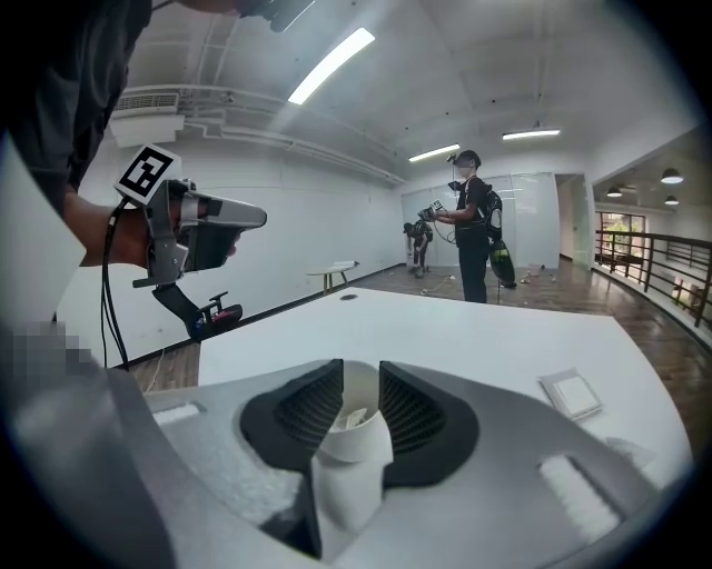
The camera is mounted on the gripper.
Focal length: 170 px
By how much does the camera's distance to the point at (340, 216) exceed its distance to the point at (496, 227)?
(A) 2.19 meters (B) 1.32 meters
A
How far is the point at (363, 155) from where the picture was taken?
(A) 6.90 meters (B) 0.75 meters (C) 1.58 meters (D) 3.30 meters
D
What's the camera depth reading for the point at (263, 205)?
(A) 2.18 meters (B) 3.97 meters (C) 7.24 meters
A
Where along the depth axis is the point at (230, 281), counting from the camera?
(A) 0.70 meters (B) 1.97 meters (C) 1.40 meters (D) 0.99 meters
B
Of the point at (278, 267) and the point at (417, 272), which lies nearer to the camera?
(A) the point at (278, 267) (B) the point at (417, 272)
A
